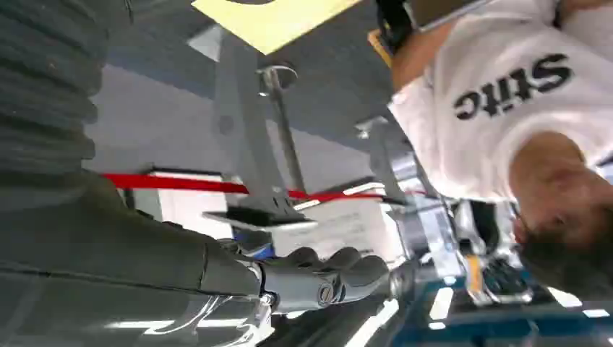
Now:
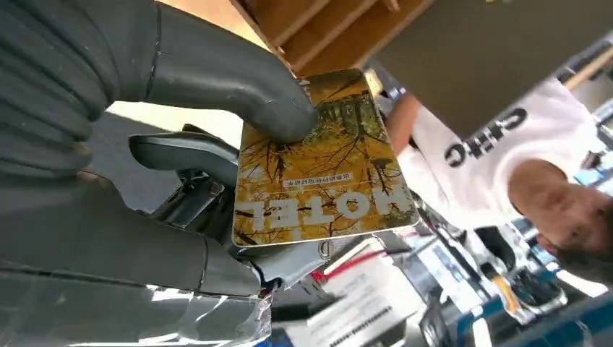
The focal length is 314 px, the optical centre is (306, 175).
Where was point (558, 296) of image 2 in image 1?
[522, 293]
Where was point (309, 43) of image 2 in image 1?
out of view
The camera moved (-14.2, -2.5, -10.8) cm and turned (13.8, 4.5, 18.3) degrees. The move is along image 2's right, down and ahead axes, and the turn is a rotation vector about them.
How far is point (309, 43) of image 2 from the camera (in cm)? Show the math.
Match in image 1: out of view, so can't triangulate
Depth by eye ≈ 26.5 cm
